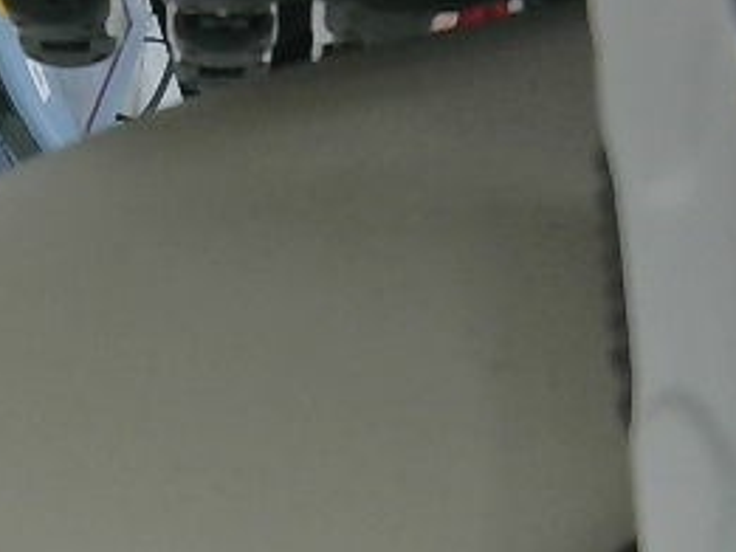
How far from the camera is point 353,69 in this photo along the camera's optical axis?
0.401ft

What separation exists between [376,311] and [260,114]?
2.5cm

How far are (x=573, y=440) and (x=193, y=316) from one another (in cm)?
3.6

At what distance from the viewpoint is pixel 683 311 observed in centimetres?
8.3

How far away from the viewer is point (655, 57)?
8.2cm

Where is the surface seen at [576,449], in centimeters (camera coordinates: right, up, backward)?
(1.6, -1.4, -10.5)

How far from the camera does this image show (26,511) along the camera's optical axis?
0.130m

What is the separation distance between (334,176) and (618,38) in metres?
0.036

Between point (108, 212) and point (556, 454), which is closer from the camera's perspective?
point (556, 454)

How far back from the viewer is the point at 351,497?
11.2 centimetres

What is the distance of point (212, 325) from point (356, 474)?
1.9 centimetres

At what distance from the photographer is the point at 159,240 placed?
0.121 metres

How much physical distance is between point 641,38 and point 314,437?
0.152ft

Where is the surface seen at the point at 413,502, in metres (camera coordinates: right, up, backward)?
(0.004, -0.019, -0.109)

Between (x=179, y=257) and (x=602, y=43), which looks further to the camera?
(x=179, y=257)

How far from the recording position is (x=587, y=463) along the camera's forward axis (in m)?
0.104

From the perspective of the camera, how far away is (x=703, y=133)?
8.0 centimetres

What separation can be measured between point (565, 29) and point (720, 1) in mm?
35

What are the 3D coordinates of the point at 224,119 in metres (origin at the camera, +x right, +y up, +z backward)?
(-0.014, 0.015, -0.126)

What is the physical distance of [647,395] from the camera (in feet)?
0.287

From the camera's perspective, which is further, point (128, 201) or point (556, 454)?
point (128, 201)
